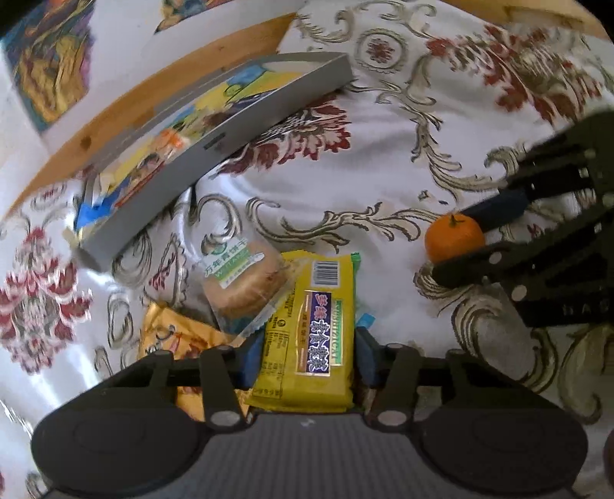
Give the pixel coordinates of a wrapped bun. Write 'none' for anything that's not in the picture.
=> x=243, y=282
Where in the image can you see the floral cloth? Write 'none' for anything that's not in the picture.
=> x=383, y=172
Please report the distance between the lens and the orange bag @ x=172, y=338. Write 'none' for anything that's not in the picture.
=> 0.171 m
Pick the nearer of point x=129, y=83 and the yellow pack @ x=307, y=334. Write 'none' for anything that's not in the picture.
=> The yellow pack @ x=307, y=334
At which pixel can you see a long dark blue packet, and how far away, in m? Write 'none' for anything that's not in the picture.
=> none
